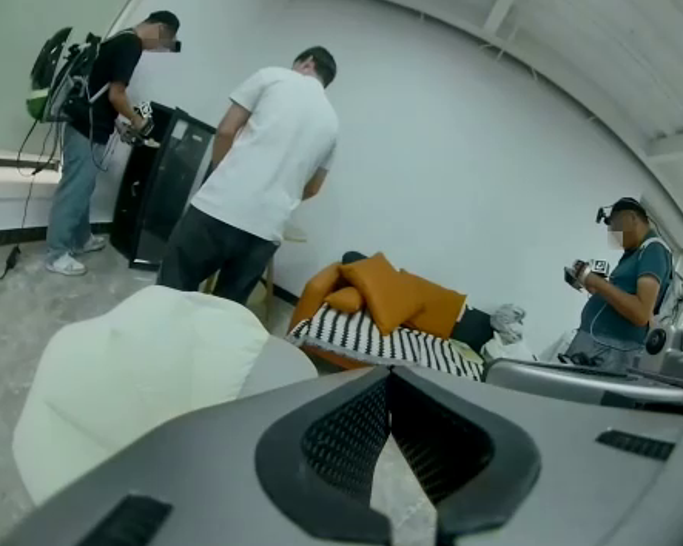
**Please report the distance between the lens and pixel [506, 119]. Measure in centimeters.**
125.7cm.

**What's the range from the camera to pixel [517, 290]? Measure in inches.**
59.5in.

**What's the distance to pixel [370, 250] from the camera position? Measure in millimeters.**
1725mm.

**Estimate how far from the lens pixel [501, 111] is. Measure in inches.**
49.3in.

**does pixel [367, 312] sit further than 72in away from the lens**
No.

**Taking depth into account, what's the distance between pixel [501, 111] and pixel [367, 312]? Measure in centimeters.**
182.8cm.

